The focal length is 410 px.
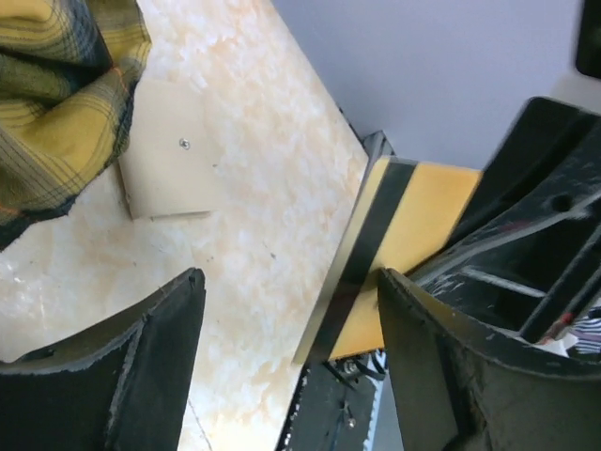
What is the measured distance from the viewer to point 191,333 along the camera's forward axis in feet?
0.415

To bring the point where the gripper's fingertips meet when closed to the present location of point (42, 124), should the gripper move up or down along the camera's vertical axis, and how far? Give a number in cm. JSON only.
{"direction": "up", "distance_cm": 6.3}

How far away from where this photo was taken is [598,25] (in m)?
0.177

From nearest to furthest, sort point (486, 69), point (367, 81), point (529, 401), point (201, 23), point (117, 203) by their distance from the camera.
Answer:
point (529, 401)
point (117, 203)
point (201, 23)
point (486, 69)
point (367, 81)

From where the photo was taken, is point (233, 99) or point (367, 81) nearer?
point (233, 99)

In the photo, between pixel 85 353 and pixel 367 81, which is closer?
pixel 85 353

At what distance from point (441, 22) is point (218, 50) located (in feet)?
1.036

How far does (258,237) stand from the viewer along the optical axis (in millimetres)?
378

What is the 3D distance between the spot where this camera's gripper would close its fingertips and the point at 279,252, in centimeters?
24.8

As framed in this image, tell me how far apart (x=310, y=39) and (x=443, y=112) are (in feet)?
0.754

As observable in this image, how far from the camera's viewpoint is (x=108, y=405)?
0.071 meters

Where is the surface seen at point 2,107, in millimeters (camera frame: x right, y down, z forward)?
(-124, -49, 163)

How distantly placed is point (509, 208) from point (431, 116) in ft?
1.681

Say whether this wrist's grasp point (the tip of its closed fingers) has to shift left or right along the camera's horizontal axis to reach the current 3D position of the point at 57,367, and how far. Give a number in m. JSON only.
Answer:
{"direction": "left", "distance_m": 0.032}

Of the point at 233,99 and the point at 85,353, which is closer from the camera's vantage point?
the point at 85,353

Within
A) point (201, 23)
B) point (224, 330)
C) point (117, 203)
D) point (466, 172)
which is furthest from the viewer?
point (201, 23)

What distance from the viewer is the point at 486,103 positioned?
1.958 feet

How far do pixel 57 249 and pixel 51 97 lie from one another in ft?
0.309

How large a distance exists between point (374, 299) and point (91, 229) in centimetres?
19.0

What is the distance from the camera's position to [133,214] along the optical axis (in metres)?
0.270

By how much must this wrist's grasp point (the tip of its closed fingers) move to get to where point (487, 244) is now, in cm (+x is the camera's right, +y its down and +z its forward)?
(7.7, -1.2, 1.1)

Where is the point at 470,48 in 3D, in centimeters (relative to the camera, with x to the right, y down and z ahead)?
(22.9, -23.9, 54.9)

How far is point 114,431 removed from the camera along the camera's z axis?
73 mm

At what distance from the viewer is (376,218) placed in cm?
13.3

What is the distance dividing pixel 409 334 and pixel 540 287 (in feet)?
0.357

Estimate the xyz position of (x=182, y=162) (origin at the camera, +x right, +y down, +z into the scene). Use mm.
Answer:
(-88, -47, 300)

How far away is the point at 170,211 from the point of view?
0.924 feet
